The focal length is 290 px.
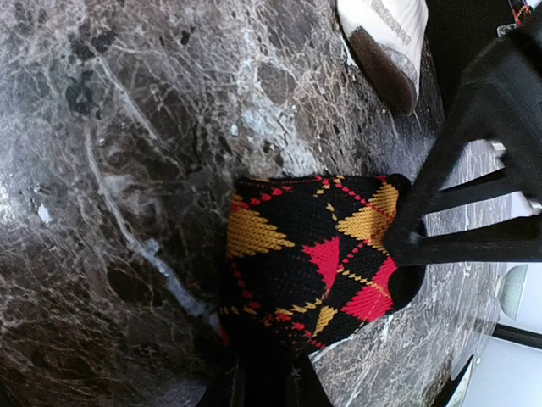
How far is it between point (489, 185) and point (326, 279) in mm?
110

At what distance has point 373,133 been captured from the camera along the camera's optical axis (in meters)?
0.137

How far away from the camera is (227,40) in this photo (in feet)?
0.292

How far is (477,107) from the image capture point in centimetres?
6.1

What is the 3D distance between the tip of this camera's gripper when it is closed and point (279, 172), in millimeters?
65

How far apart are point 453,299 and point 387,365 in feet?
0.428

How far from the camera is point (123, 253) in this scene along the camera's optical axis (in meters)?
0.076

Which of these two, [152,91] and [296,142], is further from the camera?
[296,142]

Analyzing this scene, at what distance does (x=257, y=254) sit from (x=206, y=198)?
2.5cm

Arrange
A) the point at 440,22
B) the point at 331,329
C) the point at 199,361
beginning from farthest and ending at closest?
the point at 440,22
the point at 331,329
the point at 199,361

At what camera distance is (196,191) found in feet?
0.288

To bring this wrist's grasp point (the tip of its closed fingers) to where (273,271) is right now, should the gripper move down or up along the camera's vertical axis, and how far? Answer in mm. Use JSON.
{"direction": "up", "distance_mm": 34}

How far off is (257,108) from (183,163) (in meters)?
0.033

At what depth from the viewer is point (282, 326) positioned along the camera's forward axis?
7.3cm

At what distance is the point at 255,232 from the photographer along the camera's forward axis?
8.1 centimetres

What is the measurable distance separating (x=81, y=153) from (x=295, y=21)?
0.316 ft

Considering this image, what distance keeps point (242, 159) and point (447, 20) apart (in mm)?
206

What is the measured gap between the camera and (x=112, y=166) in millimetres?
73

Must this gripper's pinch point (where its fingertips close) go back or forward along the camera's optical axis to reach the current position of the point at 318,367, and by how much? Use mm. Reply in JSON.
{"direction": "forward", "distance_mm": 33}

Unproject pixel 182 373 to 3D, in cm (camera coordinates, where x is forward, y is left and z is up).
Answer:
(8.7, 2.8, -5.9)

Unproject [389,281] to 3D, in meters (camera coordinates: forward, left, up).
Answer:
(0.130, -0.062, -0.038)

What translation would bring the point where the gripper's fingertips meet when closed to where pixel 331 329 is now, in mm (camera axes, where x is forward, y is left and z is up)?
(18, -28, -1)

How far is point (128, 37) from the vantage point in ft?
0.231

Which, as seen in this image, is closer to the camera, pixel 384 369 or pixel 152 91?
pixel 152 91

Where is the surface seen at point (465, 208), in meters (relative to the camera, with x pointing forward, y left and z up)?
(0.236, -0.197, -0.004)

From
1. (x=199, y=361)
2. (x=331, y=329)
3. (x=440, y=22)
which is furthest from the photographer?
(x=440, y=22)

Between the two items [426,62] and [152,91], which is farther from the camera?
[426,62]
